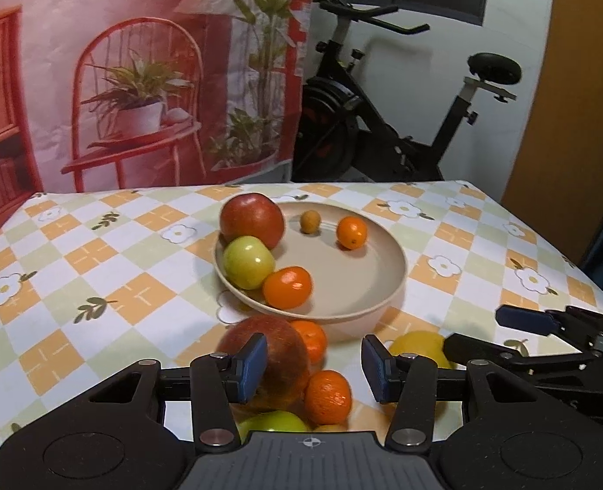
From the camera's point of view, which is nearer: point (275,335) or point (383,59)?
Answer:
Point (275,335).
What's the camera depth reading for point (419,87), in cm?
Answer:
131.5 centimetres.
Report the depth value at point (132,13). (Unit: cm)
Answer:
58.7 centimetres.
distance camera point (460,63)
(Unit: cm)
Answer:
115.5 centimetres.
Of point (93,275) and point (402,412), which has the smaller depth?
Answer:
Point (402,412).
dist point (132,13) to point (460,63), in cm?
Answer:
127.4 centimetres.
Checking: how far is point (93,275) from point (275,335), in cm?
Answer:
24.1 centimetres.
